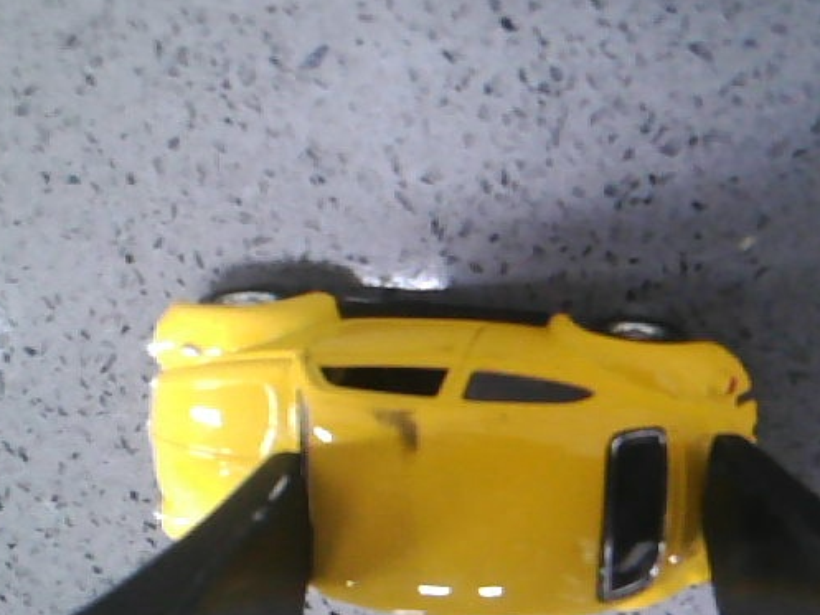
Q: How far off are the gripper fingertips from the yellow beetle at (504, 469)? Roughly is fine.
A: 1cm
